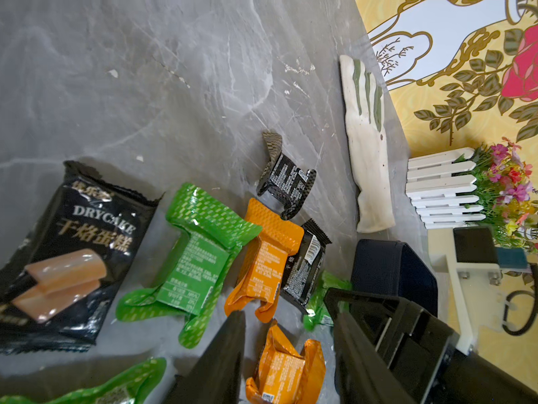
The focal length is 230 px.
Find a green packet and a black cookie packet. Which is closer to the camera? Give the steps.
Green packet: at (184, 292), depth ≈ 14.1 cm
Black cookie packet: at (303, 264), depth ≈ 21.8 cm
Comparison: 14.1 < 21.8
Closer: green packet
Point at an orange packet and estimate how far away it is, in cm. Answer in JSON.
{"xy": [276, 243], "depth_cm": 20.6}
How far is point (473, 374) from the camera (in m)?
0.147
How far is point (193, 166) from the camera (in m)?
0.169
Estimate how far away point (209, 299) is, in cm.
15.3
